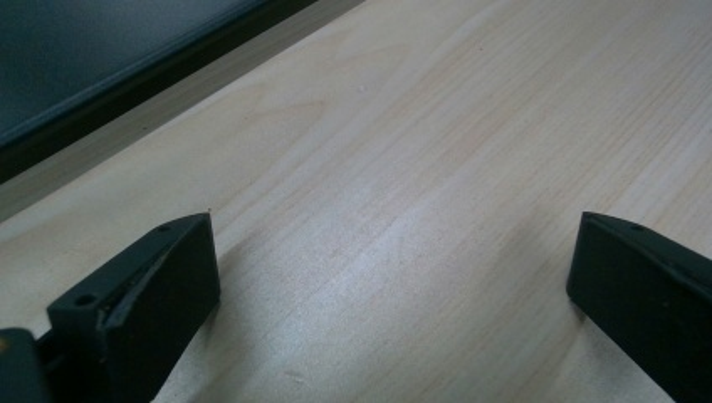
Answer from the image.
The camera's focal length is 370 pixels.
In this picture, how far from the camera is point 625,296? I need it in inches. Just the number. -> 3.0
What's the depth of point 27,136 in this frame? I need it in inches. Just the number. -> 5.5
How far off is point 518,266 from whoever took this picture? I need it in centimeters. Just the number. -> 13.0
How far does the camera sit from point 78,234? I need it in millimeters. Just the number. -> 137
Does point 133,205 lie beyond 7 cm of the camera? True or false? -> true
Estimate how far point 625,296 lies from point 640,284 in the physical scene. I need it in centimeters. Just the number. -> 0.5
